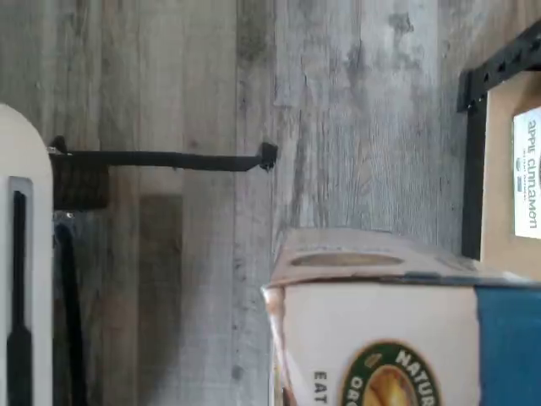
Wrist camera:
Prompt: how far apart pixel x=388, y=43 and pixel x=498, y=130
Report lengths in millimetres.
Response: 178 millimetres

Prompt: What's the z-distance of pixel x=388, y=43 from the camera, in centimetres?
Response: 62.9 centimetres

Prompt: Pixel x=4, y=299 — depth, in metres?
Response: 0.351 metres

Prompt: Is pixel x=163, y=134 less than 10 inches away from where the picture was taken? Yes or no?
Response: no

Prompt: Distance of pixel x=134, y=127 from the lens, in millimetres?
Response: 649 millimetres

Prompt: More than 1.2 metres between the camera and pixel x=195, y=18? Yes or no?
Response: no

